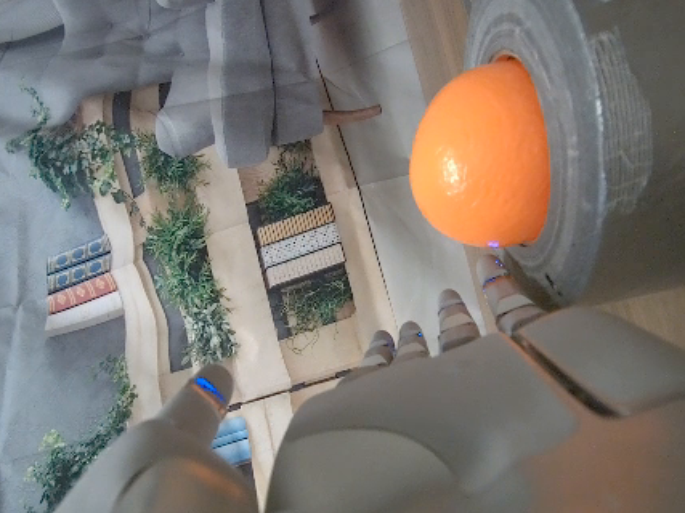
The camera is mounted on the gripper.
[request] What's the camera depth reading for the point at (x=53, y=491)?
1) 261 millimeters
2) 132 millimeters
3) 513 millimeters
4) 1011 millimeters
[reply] 3) 513 millimeters
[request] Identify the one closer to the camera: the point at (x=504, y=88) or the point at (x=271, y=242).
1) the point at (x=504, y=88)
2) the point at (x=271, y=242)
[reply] 1) the point at (x=504, y=88)
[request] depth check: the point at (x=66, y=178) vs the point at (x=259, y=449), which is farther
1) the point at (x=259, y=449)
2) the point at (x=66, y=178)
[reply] 2) the point at (x=66, y=178)
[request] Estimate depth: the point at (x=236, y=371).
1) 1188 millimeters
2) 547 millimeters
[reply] 2) 547 millimeters
